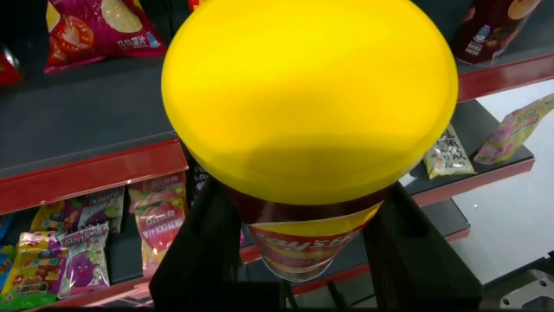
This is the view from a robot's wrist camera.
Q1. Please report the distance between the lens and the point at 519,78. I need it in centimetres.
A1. 38.4 cm

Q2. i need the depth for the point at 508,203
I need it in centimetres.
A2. 126.0 cm

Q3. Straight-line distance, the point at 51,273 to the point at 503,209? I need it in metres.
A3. 1.633 m

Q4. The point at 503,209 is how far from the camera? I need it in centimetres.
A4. 124.6 cm

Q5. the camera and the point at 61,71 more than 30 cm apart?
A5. Yep

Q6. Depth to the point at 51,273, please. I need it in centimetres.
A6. 62.7 cm

